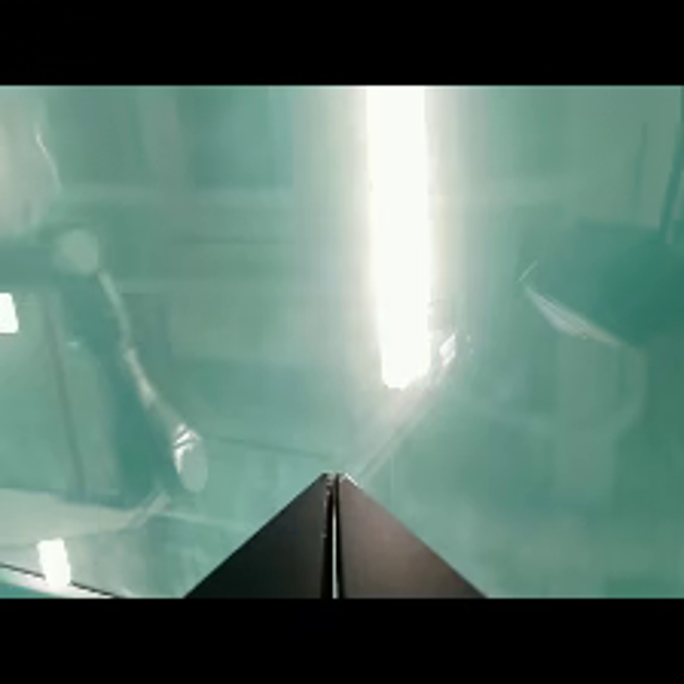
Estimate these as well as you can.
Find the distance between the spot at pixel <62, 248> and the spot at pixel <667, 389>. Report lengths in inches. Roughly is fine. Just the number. 10
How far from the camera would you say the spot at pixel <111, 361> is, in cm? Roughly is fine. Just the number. 35
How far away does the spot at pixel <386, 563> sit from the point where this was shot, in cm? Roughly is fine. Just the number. 14
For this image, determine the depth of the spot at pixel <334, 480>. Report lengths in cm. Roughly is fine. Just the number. 19
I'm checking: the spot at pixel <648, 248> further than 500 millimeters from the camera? no
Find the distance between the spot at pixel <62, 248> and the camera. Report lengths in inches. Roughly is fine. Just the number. 13
